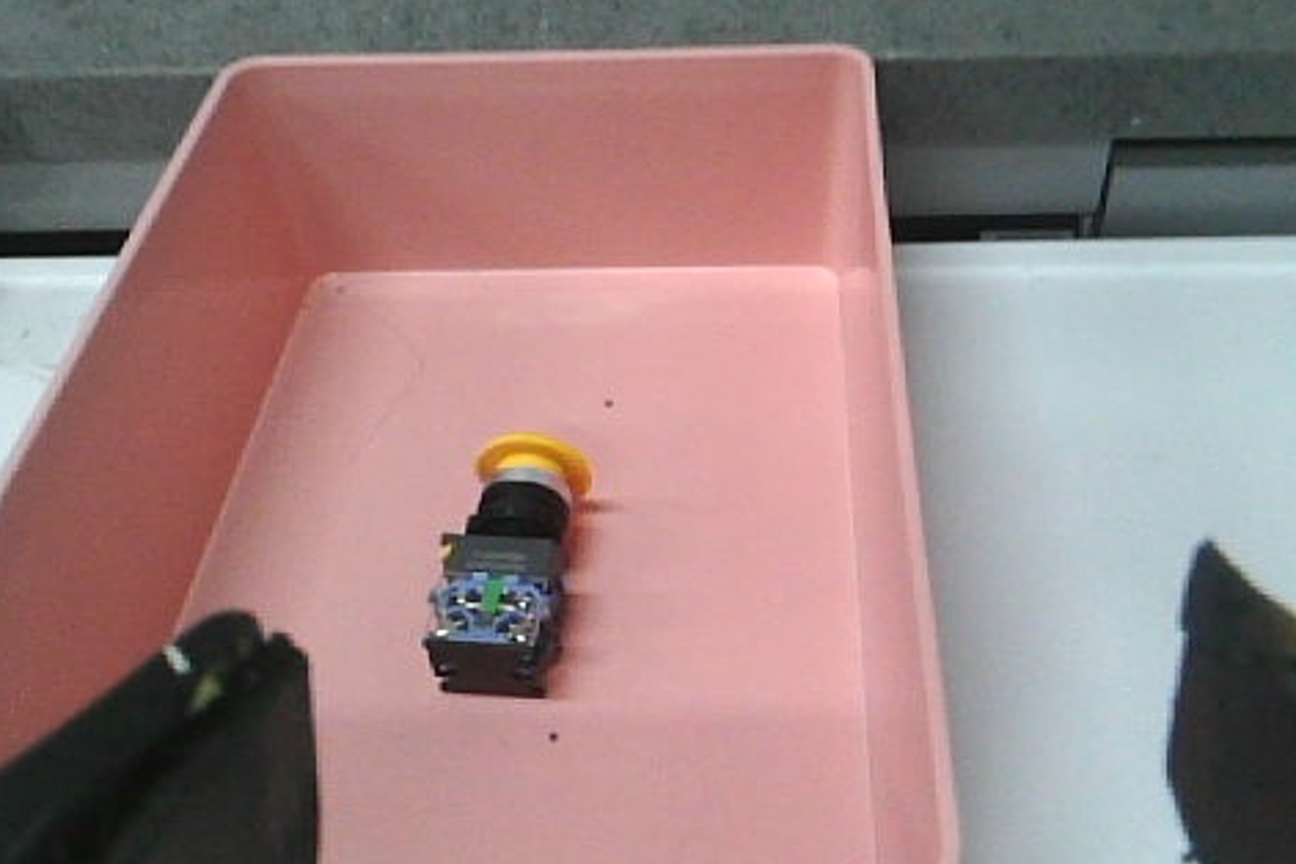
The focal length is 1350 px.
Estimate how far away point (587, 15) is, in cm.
53.9
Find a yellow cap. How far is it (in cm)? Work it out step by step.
Pixel: (513, 449)
Opposite edges: (484, 452), (589, 470)
Span in pixels = √((589 − 484)² + (470 − 452)²) = 107 px
Real span ≈ 3.5 cm
Distance from the camera = focal length × real span / span in pixels = 1350 × 3.5 / 107 = 44.2 cm
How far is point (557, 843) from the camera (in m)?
0.38
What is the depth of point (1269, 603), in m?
0.11
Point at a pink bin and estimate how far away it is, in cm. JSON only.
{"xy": [397, 262], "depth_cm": 55.9}
